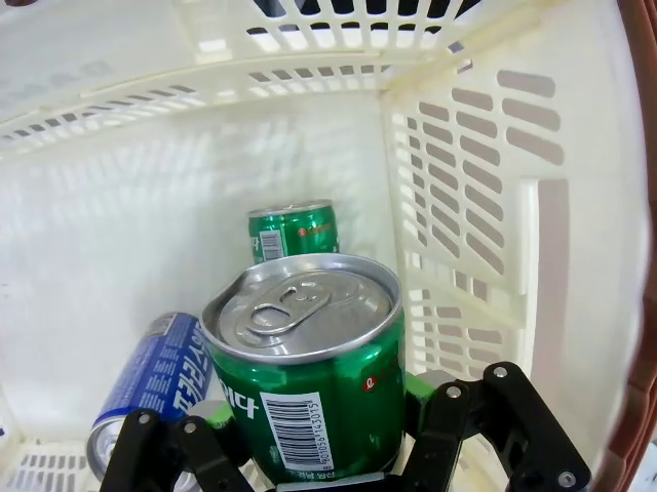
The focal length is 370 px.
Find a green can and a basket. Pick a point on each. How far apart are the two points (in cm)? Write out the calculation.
Green can: pixel (304, 332), depth ≈ 10.2 cm
Basket: pixel (468, 130), depth ≈ 15.3 cm
Offset across the image ≈ 10.5 cm
Depth offset = 15.3 - 10.2 = 5.1 cm
Distance = √(offset across the image² + depth offset²) = √(10.5² + 5.1²) = 11.7 cm
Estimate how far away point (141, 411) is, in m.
0.104
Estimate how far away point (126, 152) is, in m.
0.207
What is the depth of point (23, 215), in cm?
19.6
